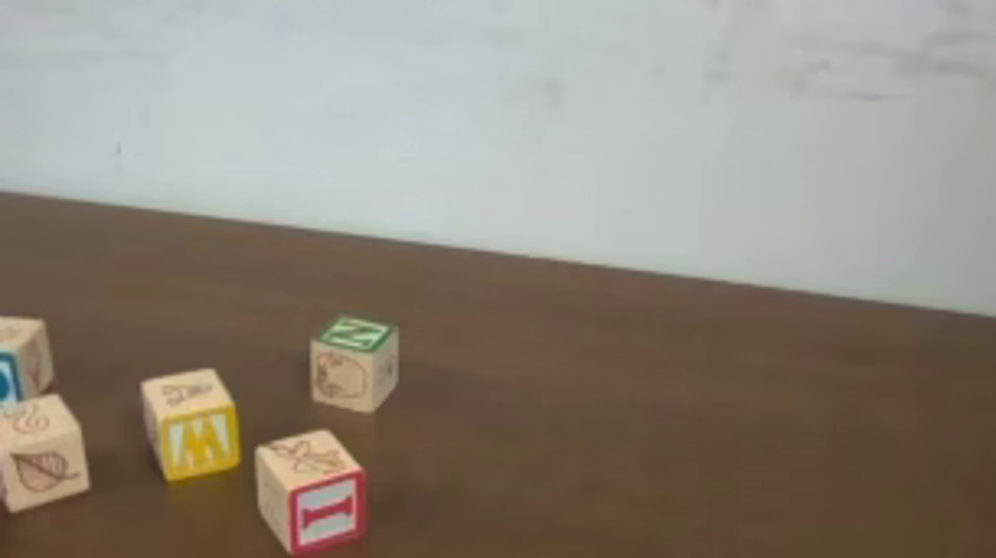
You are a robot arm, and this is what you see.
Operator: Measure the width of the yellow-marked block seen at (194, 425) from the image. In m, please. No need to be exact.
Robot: 0.03 meters.
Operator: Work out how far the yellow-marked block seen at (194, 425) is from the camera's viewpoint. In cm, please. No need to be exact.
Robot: 41 centimeters.
